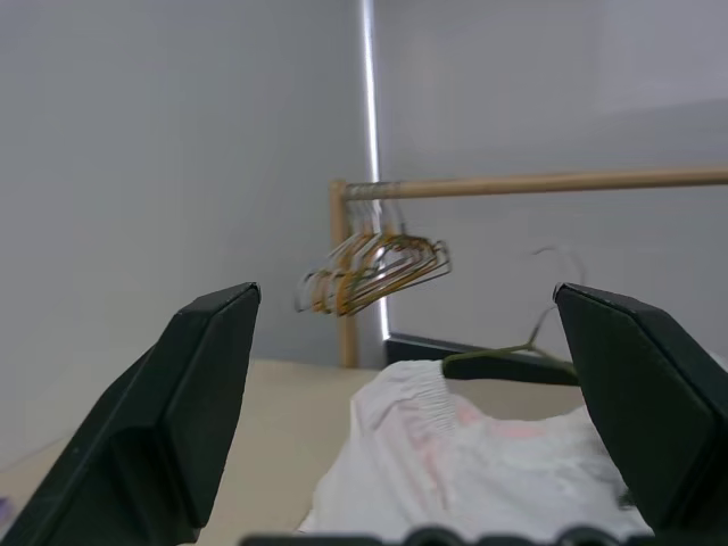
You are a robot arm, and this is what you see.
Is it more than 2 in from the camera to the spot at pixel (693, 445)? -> Yes
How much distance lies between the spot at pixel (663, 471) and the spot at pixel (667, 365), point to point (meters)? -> approx 0.017 m
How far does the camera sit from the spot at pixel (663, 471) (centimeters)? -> 6.9 cm, roughly.
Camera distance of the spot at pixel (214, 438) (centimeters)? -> Around 7.7 cm.
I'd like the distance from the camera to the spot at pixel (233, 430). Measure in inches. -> Maybe 3.4 in.
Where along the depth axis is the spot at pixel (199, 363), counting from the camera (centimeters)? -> It's 7.1 cm away.
